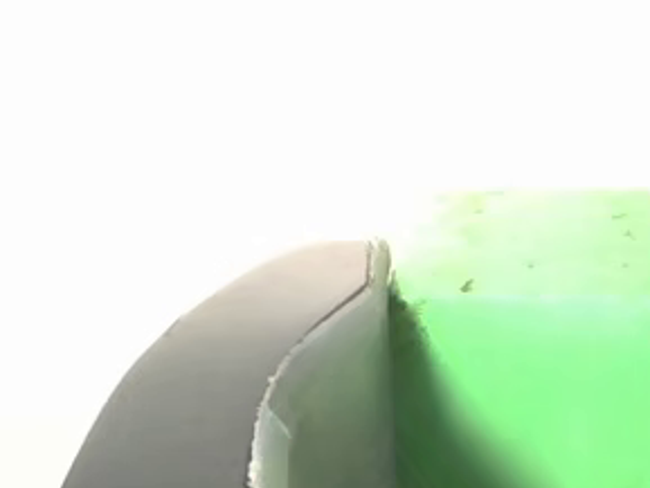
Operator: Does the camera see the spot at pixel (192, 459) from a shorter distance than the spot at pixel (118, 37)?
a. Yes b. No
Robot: a. Yes
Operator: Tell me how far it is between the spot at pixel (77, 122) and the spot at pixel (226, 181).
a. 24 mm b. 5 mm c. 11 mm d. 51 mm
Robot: d. 51 mm
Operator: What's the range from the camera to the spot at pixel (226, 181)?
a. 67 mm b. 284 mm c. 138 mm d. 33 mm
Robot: b. 284 mm
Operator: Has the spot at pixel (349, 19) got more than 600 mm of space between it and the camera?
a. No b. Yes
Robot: a. No
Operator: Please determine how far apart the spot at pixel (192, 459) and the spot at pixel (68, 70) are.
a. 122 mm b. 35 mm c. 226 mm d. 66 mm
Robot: c. 226 mm
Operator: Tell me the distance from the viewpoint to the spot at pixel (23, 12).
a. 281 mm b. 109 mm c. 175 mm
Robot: a. 281 mm
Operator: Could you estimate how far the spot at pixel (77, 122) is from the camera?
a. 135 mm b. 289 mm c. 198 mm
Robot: b. 289 mm
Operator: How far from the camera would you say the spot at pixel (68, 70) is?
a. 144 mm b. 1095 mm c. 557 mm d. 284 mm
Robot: d. 284 mm
